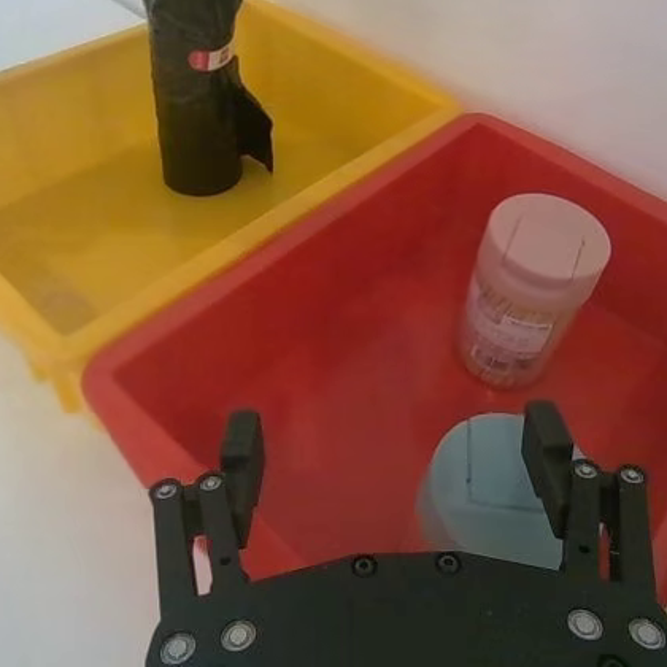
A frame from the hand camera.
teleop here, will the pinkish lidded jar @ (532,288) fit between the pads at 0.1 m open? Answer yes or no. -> yes
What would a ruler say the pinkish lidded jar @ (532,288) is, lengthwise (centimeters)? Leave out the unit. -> 8.9
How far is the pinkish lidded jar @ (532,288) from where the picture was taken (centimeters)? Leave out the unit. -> 24.2
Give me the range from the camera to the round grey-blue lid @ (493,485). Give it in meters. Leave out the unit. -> 0.174
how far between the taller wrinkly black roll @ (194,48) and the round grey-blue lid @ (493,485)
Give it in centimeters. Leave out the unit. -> 23.7
